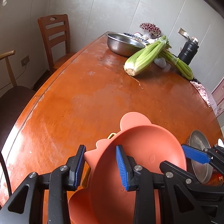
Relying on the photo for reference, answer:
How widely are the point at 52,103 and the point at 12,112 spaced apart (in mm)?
492

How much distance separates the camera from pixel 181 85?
1.367ft

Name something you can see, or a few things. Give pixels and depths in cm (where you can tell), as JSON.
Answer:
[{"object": "steel basin", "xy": [123, 44], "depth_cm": 32.3}, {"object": "black flask", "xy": [189, 51]}]

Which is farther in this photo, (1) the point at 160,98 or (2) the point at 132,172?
(1) the point at 160,98

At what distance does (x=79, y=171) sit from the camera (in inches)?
2.93

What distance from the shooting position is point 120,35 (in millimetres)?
405

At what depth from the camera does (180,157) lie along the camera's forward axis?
130mm

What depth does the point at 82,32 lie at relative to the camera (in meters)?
0.836

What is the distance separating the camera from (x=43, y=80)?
1.092 m

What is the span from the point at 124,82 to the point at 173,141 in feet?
0.591

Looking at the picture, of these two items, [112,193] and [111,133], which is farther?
[111,133]

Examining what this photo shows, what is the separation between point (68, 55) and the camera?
3.042 feet

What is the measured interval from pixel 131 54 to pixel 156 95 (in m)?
0.198

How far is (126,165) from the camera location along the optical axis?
0.266ft

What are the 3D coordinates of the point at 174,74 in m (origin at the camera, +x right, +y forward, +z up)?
(0.339, 0.472, 0.204)

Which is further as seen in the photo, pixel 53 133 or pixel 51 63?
pixel 51 63

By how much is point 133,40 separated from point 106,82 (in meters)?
0.342

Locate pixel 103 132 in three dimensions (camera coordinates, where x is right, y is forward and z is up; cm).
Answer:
(-1.2, 15.9, -3.1)
